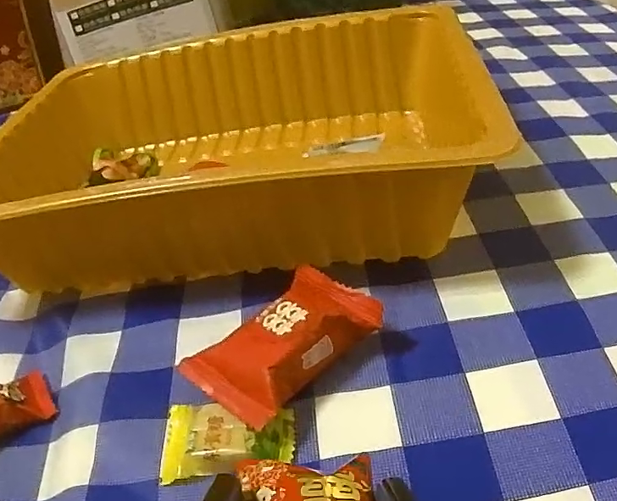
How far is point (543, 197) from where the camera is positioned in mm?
309

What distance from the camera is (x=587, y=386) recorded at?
207mm

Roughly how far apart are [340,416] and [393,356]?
0.112 ft

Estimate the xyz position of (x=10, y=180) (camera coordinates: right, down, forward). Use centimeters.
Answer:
(-16.9, -4.4, 33.4)

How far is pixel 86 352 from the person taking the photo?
26.7 centimetres

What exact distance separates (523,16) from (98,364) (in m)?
0.512

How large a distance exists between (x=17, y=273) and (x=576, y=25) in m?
0.515

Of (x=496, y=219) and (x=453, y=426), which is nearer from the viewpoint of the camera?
(x=453, y=426)

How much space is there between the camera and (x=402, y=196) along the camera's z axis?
0.248 m

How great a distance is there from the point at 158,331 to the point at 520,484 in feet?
0.538

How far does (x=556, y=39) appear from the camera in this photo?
0.505m

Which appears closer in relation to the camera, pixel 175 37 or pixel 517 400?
pixel 517 400

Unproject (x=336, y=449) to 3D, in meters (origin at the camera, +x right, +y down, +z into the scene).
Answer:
(0.010, 0.066, 0.204)

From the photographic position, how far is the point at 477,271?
10.60 inches

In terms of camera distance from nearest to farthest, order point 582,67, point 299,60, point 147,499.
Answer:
point 147,499
point 299,60
point 582,67

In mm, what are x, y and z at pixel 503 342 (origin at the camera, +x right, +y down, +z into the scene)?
(75, 34, 232)

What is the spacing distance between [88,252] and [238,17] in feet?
1.507

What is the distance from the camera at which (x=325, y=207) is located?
0.837 feet

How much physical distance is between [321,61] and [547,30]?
9.96 inches

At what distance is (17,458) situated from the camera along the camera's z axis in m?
0.226

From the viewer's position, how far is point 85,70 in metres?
0.420

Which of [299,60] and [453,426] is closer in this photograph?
[453,426]

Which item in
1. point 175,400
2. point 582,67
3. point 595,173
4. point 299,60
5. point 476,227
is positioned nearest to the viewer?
point 175,400
